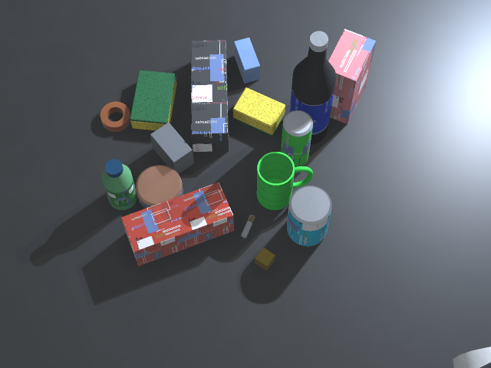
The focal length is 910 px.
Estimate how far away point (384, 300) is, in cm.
161.4
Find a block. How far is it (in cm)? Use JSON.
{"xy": [246, 60], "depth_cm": 176.7}
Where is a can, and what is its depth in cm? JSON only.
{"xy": [308, 215], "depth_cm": 156.3}
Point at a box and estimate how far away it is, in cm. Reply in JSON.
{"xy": [172, 148], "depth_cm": 167.9}
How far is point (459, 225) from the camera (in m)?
1.674
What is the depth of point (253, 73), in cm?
177.8
